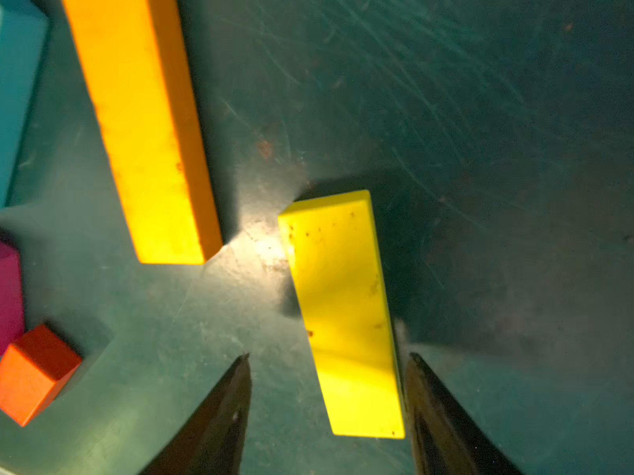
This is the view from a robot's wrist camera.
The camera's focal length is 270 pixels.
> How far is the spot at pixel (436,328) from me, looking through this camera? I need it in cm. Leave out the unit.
10.1
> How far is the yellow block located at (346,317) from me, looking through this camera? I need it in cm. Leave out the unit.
8.5
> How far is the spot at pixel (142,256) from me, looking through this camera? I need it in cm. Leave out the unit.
9.9
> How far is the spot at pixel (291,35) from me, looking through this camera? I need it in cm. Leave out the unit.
7.8
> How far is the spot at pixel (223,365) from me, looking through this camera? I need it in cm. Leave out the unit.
13.1
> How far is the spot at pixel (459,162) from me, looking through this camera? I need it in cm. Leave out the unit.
8.1
